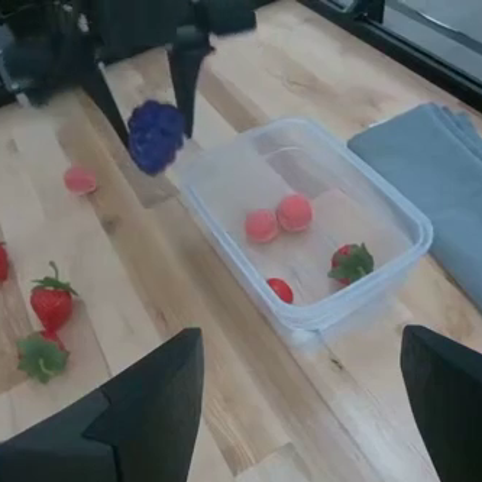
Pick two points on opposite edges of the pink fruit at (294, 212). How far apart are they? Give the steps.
True span ~ 3.2 cm
Opposite edges: (294, 194), (294, 230)
Span in the image = 230 - 194 = 36 px
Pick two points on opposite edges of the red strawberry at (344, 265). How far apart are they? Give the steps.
True span ~ 3.6 cm
Opposite edges: (328, 275), (368, 253)
Span in the image = sqrt((368 - 328)**2 + (275 - 253)**2) = 46 px
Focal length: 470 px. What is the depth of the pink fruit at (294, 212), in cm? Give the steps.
Depth = focal length * true span / span in the image = 470 * 3.2 / 36 = 41.8 cm
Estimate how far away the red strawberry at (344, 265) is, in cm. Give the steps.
Depth = focal length * true span / span in the image = 470 * 3.6 / 46 = 36.8 cm
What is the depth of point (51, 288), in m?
0.378
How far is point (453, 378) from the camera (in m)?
0.082
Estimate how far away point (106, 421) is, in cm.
6.3
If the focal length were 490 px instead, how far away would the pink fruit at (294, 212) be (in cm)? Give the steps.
Depth = focal length * true span / span in the image = 490 * 3.2 / 36 = 43.6 cm
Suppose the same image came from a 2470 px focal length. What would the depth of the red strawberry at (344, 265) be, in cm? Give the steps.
Depth = focal length * true span / span in the image = 2470 * 3.6 / 46 = 193.3 cm
